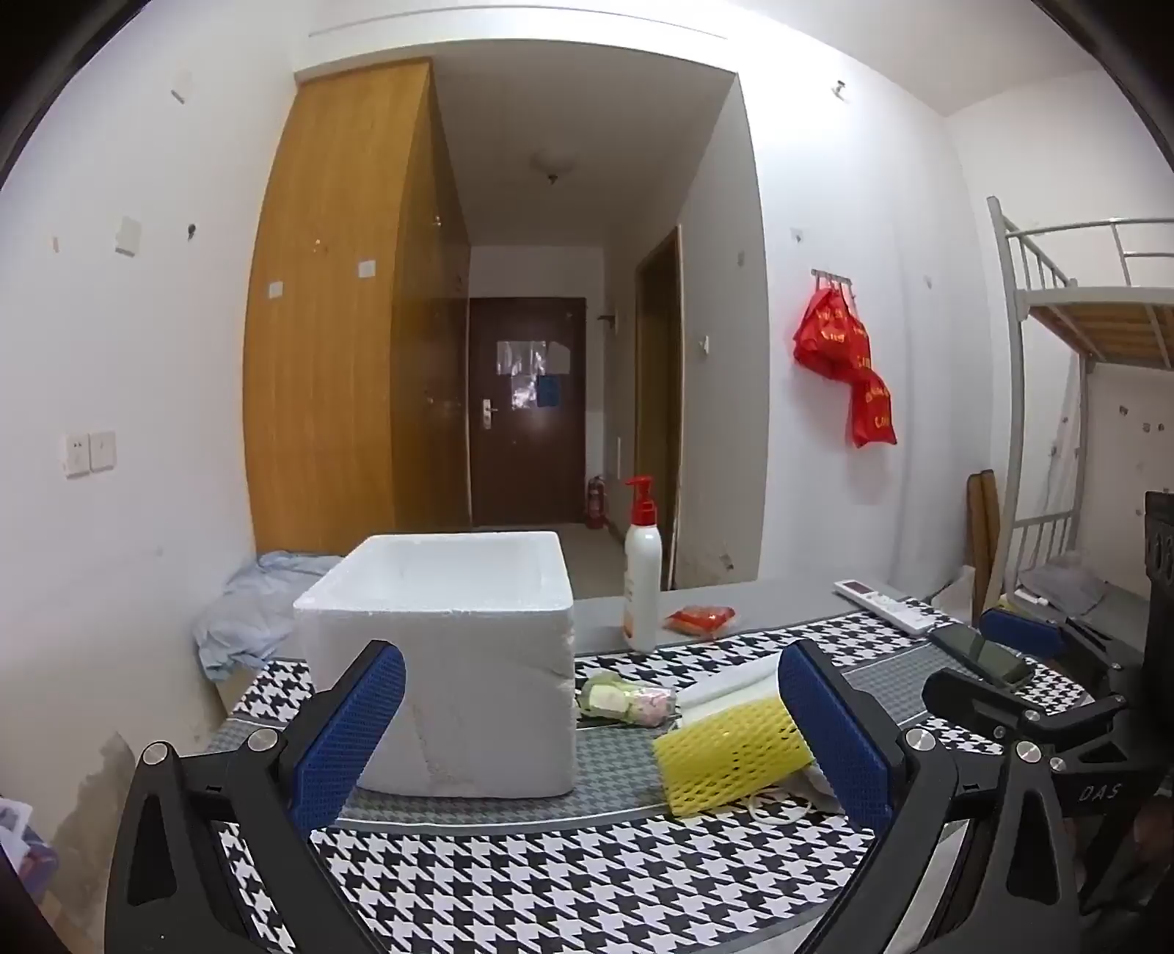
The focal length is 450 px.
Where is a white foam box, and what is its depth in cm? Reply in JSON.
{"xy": [448, 661], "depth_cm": 25.0}
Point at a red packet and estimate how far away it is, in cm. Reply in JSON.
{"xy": [701, 618], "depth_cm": 54.5}
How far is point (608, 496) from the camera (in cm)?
388.7
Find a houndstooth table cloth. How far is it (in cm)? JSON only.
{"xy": [558, 881], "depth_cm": 21.0}
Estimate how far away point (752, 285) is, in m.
1.459
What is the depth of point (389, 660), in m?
0.101
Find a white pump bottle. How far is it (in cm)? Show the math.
Location: (643, 580)
Endpoints: (641, 652), (644, 475)
Span in pixels = √((644 - 641)² + (652 - 475)²) = 177 px
Real span ≈ 20.1 cm
Distance from the camera = focal length · real span / span in pixels = 450 · 20.1 / 177 = 51.1 cm
